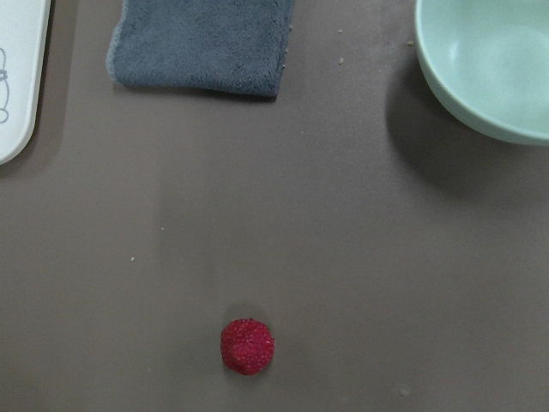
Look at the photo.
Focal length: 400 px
Before I pick it up, is the strawberry at column 247, row 346 wider than 2 centimeters? yes
camera to the strawberry at column 247, row 346 distance pls
[centimeters] 22 centimeters
